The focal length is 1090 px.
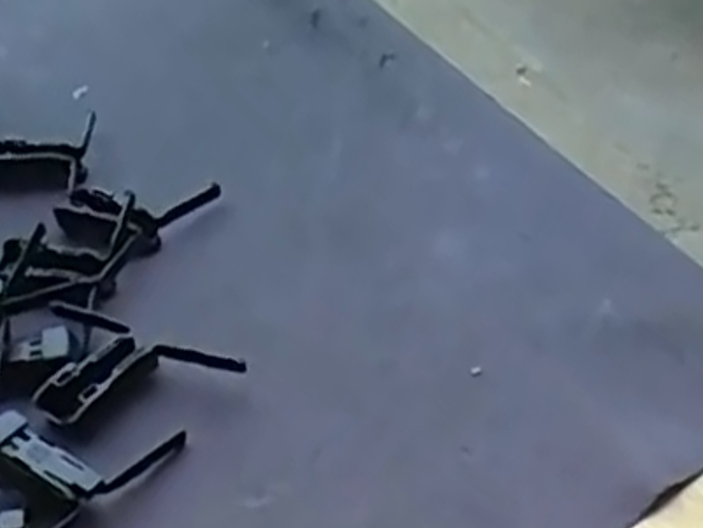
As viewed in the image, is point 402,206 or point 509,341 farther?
point 402,206

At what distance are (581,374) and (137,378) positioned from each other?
0.168 m

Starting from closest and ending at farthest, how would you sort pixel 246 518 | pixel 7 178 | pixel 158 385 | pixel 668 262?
1. pixel 246 518
2. pixel 158 385
3. pixel 668 262
4. pixel 7 178

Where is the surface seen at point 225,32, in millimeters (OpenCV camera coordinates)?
(-75, -137, 656)

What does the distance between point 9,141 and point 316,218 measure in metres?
0.154

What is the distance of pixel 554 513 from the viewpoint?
0.365 m

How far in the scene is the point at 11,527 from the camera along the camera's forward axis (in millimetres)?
352

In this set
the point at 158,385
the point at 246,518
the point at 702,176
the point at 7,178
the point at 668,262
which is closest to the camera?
the point at 246,518

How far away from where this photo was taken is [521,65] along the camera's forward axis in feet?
5.090

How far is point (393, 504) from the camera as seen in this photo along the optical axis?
14.52 inches

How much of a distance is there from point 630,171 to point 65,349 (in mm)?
1120

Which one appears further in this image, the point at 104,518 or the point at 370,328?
the point at 370,328

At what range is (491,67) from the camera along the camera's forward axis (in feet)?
5.176

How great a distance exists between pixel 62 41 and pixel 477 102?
0.807 feet

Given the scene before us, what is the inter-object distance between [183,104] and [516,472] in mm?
297

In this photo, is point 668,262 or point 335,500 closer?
point 335,500

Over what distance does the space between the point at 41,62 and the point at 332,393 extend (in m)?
0.314

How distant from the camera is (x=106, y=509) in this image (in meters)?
0.373

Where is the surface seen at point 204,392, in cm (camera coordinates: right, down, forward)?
(-5.5, 4.8, 41.6)

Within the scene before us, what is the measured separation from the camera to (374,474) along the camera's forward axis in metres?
0.379

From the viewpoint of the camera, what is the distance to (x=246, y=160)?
1.764 ft

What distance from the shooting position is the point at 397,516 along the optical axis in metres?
0.365

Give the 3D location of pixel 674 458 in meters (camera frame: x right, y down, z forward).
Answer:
(0.115, 0.070, 0.384)
